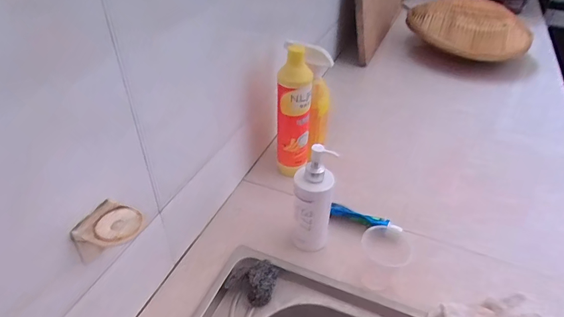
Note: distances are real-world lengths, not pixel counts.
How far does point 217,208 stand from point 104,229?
13.15 inches

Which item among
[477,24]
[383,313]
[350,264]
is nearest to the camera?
[383,313]

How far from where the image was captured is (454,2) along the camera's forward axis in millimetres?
1139

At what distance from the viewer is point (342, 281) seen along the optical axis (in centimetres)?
54.8

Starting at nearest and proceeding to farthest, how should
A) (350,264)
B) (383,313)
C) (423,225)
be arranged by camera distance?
1. (383,313)
2. (350,264)
3. (423,225)

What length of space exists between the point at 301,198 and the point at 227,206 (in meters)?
0.204

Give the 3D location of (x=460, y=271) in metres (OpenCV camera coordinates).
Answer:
(0.272, 0.172, 0.583)

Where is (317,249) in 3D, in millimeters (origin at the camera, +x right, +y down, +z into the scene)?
(55, 141, 598)

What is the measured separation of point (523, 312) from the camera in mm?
470

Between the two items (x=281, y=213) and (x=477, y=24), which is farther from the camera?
(x=477, y=24)

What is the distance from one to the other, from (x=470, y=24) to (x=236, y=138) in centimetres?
75.3

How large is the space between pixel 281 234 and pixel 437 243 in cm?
25.2

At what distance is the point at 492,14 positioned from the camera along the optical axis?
3.681 feet

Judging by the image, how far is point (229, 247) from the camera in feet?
2.029

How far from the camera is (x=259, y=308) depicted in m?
0.526

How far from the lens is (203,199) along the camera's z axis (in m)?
0.700

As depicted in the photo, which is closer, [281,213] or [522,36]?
[281,213]

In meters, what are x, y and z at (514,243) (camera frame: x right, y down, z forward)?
(0.379, 0.138, 0.624)

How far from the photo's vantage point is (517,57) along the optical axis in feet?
3.751

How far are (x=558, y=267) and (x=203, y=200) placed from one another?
1.920 feet

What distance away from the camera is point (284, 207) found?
66.9cm

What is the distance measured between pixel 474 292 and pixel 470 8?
89.4 cm
